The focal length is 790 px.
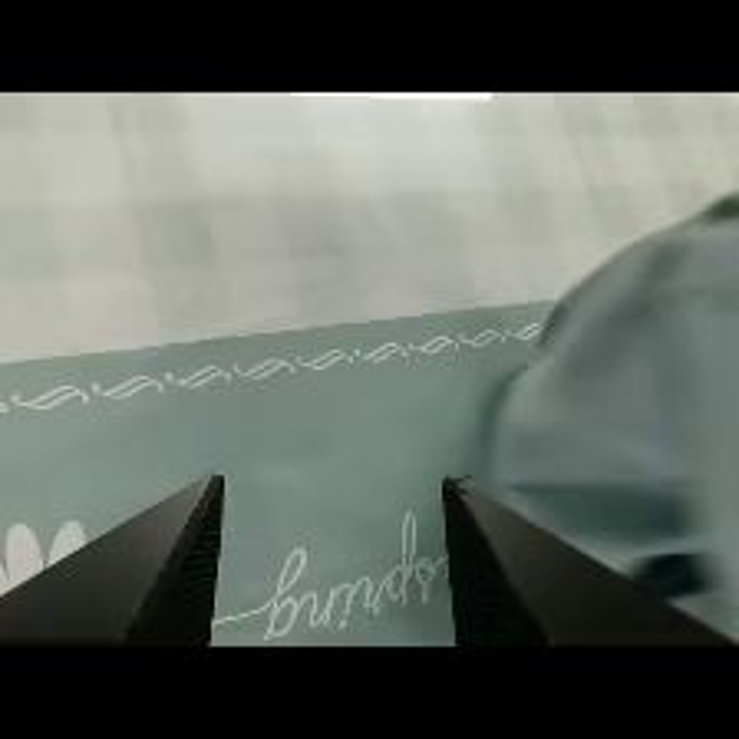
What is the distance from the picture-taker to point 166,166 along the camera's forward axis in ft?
1.35

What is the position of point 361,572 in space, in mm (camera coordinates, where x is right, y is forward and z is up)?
(8, 389, -93)

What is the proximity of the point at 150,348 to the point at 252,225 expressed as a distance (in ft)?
0.30

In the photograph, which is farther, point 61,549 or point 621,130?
point 621,130

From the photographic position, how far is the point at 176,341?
0.39 m

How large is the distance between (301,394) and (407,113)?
0.20 m

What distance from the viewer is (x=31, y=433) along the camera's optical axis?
346mm

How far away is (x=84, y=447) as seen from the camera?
35.3cm

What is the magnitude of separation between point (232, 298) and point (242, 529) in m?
0.12

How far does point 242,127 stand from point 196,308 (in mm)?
115

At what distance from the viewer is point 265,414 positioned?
39.3 centimetres

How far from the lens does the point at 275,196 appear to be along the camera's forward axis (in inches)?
17.07

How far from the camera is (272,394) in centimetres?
39.8

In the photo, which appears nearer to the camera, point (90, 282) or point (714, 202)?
point (90, 282)

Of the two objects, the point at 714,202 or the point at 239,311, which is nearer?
the point at 239,311

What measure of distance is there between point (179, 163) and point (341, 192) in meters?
0.09

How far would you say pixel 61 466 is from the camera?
13.65 inches

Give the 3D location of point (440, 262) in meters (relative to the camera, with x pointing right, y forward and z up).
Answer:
(0.057, 0.467, 0.071)

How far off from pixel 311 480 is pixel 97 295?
0.447 ft

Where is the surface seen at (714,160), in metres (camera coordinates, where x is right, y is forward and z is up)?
(0.284, 0.609, 0.171)

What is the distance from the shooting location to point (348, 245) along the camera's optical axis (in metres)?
0.44
